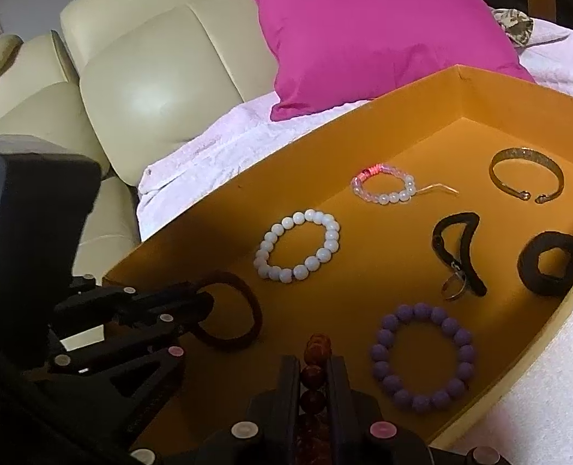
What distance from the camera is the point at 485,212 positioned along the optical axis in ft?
0.65

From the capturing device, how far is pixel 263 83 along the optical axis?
1.590 feet

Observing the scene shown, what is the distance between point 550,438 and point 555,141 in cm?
23.9

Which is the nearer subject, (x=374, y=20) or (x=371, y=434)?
(x=371, y=434)

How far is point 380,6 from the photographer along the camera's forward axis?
1.186 ft

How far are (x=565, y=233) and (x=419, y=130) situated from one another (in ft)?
0.53

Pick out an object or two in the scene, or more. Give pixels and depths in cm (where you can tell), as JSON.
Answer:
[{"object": "ring", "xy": [457, 248]}, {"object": "gold bangle", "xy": [526, 171]}, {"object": "orange box", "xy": [493, 348], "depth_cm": 13.5}, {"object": "red bead bracelet", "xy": [314, 406]}, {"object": "cream leather sofa", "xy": [150, 74], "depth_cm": 46.4}, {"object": "black scrunchie", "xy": [550, 261], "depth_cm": 15.3}]

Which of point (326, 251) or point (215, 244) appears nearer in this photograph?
point (326, 251)

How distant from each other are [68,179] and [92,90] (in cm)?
56.3

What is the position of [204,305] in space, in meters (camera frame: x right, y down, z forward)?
(-0.050, 0.043, 0.195)

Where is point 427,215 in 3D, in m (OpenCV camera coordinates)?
(0.095, -0.014, 0.214)

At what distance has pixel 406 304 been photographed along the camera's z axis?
6.75 inches

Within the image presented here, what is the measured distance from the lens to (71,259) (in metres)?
0.07

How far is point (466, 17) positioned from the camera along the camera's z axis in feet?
1.17

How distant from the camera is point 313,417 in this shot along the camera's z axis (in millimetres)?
103

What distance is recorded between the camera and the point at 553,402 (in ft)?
0.35

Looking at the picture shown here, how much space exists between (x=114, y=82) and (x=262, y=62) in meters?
0.25

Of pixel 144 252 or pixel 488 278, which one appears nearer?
pixel 488 278
